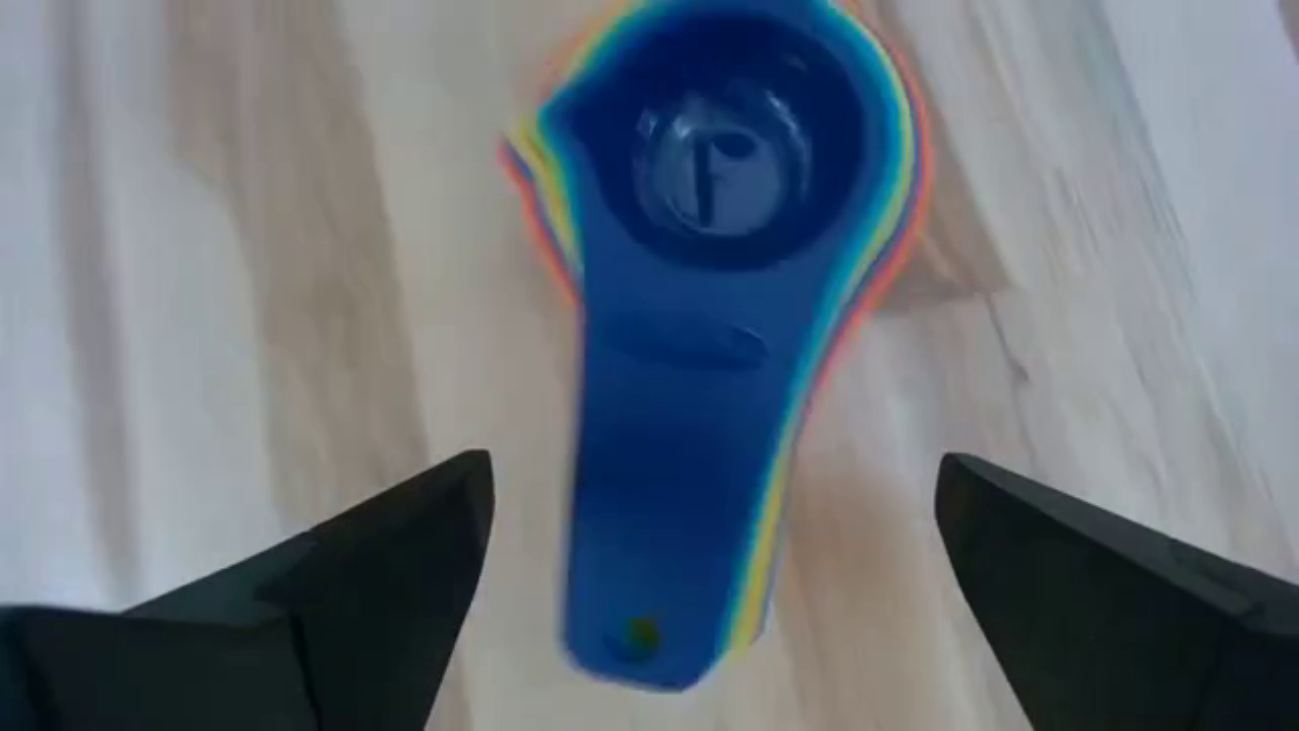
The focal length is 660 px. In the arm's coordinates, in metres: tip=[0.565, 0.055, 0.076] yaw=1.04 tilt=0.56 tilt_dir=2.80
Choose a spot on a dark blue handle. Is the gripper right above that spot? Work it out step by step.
Dark blue handle: at (680, 468)
Going straight down, the gripper lands at: (726, 484)
Offset right in the image ≈ -0.007 m
Offset up in the image ≈ 0.003 m
Image right, in the arm's axes = (cos(yaw), sin(yaw)) = (cos(1.04), sin(1.04)) = (0.506, 0.862)
Image up, in the arm's axes = (-sin(yaw), cos(yaw)) = (-0.862, 0.506)
Move = offset right * image right + offset up * image up = -0.007 * (0.506, 0.862) + 0.003 * (-0.862, 0.506) = (-0.006, -0.005) m
Target = tip + move = (0.565, 0.055) + (-0.006, -0.005) = (0.559, 0.050) m
Distance to move = sqrt((-0.006)^2 + (-0.005)^2) = 0.008 m
Lined up (within 0.02 m)? 0.008 < 0.02, so yes
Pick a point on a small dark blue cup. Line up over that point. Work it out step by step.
Small dark blue cup: at (723, 165)
Going straight down, the gripper lands at: (726, 484)
Offset right in the image ≈ 0.000 m
Offset up in the image ≈ 0.057 m
Image right, in the arm's axes = (cos(yaw), sin(yaw)) = (cos(1.04), sin(1.04)) = (0.506, 0.862)
Image up, in the arm's axes = (-sin(yaw), cos(yaw)) = (-0.862, 0.506)
Move = offset right * image right + offset up * image up = 0.000 * (0.506, 0.862) + 0.057 * (-0.862, 0.506) = (-0.049, 0.029) m
Target = tip + move = (0.565, 0.055) + (-0.049, 0.029) = (0.516, 0.084) m
Distance to move = sqrt((-0.049)^2 + 0.029^2) = 0.057 m
Lined up before the move (within 0.02 m)? 0.057 >= 0.02, so no
